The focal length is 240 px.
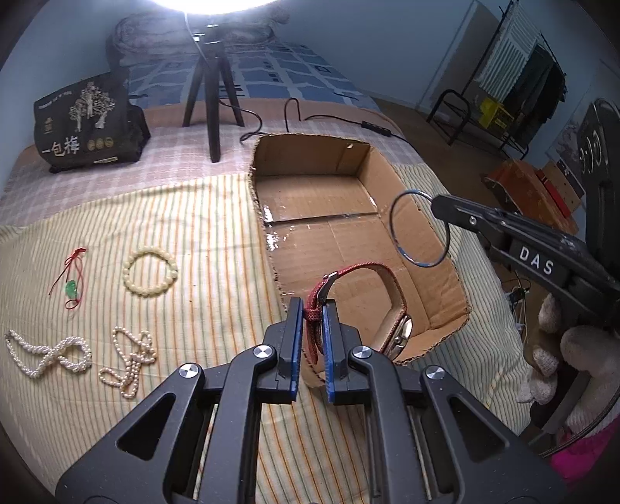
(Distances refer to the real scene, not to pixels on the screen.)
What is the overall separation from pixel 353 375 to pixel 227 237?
204mm

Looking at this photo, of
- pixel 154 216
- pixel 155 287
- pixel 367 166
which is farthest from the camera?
pixel 367 166

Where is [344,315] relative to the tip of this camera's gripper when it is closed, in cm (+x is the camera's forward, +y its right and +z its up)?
(8.8, 3.2, -3.2)

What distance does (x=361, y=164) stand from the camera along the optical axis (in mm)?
325

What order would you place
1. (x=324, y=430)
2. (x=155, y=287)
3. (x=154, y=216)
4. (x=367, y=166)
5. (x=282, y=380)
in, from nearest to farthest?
(x=282, y=380), (x=324, y=430), (x=155, y=287), (x=154, y=216), (x=367, y=166)

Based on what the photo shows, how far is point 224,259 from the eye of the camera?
226 millimetres

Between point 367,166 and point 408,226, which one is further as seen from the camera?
point 367,166

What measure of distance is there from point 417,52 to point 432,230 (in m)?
1.887

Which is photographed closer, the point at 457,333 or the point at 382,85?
the point at 457,333

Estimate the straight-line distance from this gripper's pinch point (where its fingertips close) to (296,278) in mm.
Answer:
100

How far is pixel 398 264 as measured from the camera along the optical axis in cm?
27.0

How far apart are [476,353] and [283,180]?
0.336 m

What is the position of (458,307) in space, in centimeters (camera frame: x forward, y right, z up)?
(19.8, 14.6, -6.2)

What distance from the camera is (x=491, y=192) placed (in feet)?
4.095

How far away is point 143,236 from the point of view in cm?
21.3

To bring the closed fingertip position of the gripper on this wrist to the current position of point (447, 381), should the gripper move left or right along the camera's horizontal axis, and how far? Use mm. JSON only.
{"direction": "right", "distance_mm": 45}

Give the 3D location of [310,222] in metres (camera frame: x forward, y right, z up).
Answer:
(0.270, 0.000, 0.025)

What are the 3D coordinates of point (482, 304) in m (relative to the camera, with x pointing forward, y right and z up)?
(0.275, 0.250, -0.087)

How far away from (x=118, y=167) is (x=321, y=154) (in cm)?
30.3

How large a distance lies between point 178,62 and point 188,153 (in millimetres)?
668

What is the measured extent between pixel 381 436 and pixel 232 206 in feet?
0.856

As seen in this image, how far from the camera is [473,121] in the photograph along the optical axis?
138.8 centimetres

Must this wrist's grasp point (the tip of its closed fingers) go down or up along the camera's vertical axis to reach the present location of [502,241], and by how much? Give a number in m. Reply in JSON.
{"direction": "up", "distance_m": 0.036}

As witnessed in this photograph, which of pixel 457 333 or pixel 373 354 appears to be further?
pixel 457 333

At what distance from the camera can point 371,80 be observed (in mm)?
1451

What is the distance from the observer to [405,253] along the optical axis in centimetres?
26.1

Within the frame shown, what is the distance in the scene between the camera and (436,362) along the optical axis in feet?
0.701
